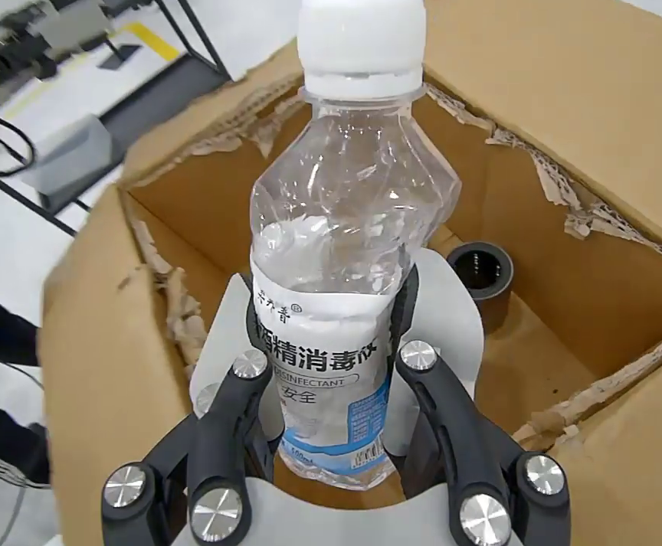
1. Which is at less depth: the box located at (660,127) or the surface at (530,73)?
the box located at (660,127)
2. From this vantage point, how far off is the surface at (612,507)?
11.6 cm.
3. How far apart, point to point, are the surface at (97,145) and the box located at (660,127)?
Straight line: 143.9 cm.
